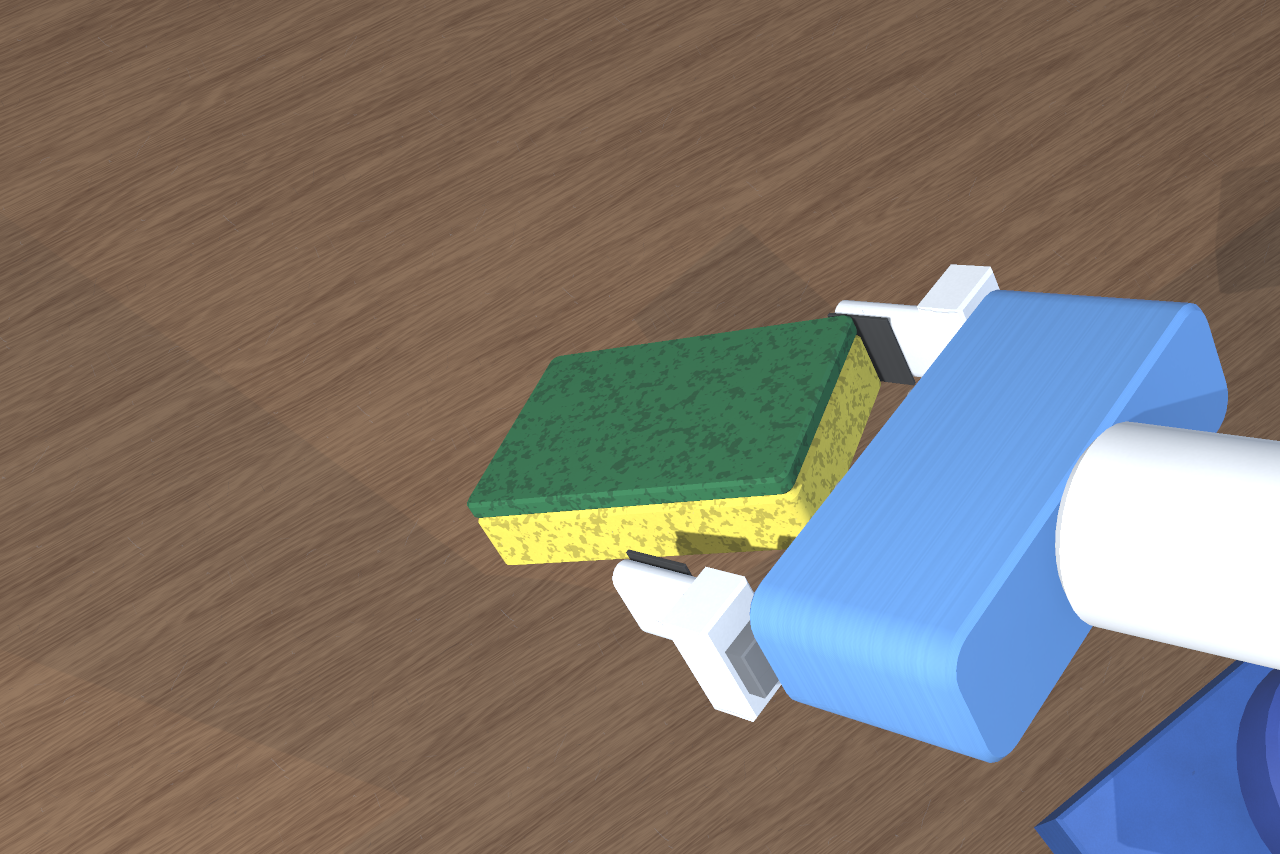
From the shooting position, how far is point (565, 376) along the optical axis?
1.611 ft

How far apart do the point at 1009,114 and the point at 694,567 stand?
684mm

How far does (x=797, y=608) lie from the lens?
0.358 m

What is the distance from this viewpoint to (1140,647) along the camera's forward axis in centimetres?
163.0

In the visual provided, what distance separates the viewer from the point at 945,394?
39.2cm

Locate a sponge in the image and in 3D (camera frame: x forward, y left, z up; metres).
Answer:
(680, 445), at (0.436, -0.011, -0.005)

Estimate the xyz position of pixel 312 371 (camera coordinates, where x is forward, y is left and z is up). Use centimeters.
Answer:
(159.3, 32.5, 5.5)

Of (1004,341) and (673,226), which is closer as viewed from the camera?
(1004,341)

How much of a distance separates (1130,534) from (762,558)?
1269 millimetres

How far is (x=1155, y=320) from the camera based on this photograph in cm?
37.9

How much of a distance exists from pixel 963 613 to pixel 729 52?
1.564 m

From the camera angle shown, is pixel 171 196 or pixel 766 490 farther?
pixel 171 196

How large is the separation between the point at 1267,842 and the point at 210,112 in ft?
4.267

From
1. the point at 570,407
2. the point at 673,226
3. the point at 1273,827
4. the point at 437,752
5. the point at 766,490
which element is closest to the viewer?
the point at 766,490

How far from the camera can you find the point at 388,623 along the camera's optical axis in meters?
1.509

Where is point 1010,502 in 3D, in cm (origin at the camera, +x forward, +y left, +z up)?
(35.3, -8.1, -1.7)

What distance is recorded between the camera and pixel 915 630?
1.102 feet

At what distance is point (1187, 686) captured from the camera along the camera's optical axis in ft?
5.321
